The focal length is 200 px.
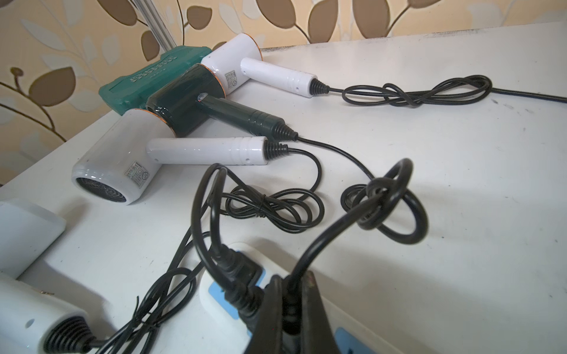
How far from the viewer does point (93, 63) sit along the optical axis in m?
0.527

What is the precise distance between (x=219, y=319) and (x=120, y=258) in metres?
0.153

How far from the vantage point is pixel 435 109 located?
249 mm

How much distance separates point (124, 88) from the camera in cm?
43.9

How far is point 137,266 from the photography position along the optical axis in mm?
208

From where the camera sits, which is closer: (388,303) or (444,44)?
(388,303)

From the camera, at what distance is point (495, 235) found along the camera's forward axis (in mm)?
149

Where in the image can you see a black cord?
(381, 187)

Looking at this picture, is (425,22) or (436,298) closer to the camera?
(436,298)

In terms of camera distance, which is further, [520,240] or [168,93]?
[168,93]

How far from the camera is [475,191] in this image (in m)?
0.173

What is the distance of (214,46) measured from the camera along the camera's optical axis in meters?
0.612

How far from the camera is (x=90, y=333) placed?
16.7 cm

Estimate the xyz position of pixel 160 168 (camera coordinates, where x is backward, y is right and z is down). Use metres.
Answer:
(-0.307, -0.197, -0.008)

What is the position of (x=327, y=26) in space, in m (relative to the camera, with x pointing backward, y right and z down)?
(-0.453, 0.090, -0.312)

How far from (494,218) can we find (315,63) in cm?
37.3

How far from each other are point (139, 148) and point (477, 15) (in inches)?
23.30
